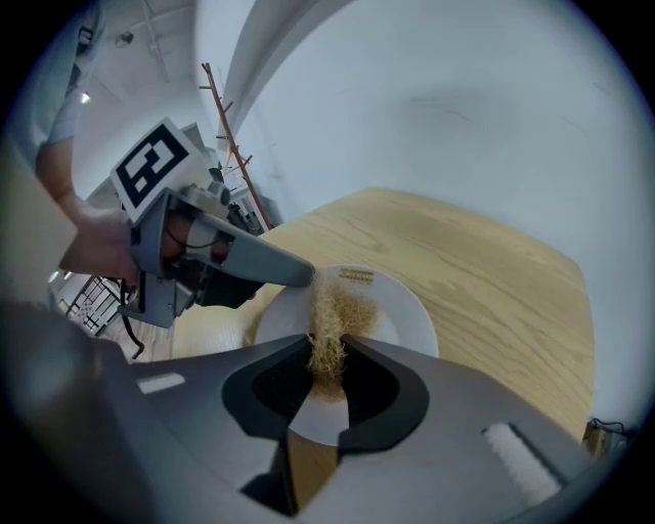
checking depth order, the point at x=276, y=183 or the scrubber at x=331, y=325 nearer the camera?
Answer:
scrubber at x=331, y=325
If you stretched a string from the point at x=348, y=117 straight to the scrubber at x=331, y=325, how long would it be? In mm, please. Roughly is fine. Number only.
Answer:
546
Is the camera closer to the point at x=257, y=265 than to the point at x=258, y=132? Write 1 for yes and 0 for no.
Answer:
1
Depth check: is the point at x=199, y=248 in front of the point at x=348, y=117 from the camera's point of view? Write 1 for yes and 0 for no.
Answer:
1
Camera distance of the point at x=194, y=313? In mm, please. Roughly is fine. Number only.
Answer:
204
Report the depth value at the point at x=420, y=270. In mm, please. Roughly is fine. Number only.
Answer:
184
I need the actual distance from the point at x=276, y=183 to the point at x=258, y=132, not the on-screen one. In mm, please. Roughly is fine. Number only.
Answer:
410
